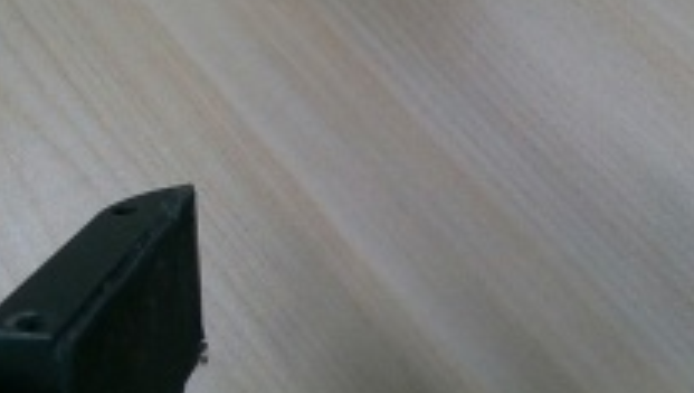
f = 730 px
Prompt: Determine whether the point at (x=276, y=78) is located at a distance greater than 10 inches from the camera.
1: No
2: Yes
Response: 1

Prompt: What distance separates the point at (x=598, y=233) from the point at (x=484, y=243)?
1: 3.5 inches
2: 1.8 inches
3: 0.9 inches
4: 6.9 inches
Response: 3

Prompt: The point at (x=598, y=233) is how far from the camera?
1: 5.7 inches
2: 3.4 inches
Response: 1

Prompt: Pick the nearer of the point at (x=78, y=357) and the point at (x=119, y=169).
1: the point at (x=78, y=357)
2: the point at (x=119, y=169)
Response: 1

